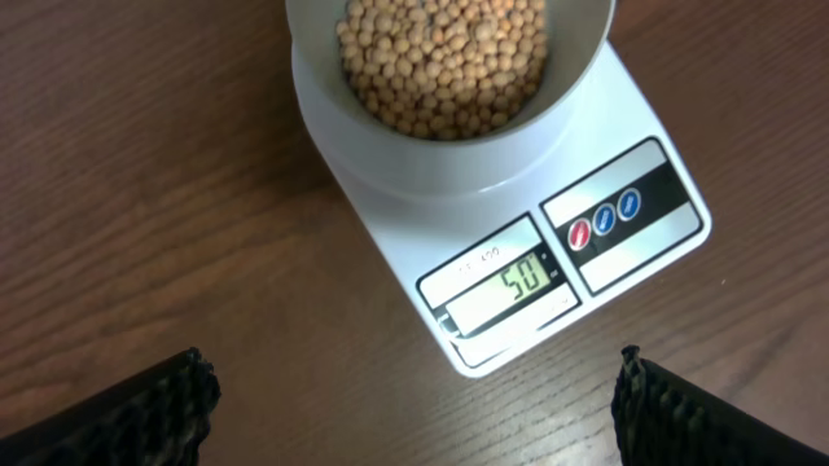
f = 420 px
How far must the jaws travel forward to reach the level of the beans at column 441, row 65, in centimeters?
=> Roughly 12.0 centimeters ahead of the tips.
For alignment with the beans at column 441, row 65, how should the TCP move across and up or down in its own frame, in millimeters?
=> To line the gripper up with the beans at column 441, row 65 in its own frame, it should move 10 millimeters right and 58 millimeters up.
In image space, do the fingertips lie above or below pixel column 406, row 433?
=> In the 2D image, the fingertips are above pixel column 406, row 433.
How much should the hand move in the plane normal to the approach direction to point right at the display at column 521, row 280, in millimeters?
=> It's 53 millimeters right and 42 millimeters down in the gripper's frame.
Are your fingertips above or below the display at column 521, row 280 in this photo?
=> The fingertips appear below the display at column 521, row 280 in the photo.
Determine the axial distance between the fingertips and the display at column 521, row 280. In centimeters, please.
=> That'd be 10.9 centimeters.
